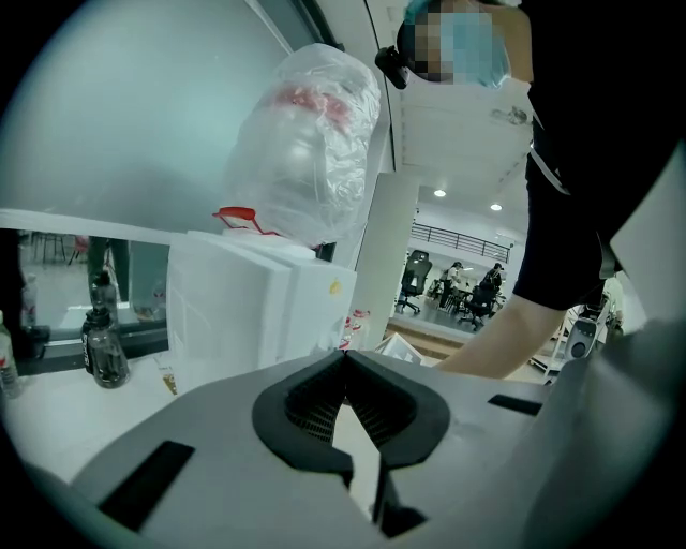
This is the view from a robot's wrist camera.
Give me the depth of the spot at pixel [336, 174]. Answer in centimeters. 22.5 centimeters.
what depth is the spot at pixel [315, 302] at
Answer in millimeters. 205 millimeters.
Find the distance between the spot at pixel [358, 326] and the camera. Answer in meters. 1.108 meters.
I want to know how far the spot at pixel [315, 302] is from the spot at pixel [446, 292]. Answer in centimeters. 472.4 centimeters.
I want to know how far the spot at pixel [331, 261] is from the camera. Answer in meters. 1.688 meters.
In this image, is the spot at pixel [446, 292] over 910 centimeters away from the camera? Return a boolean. False
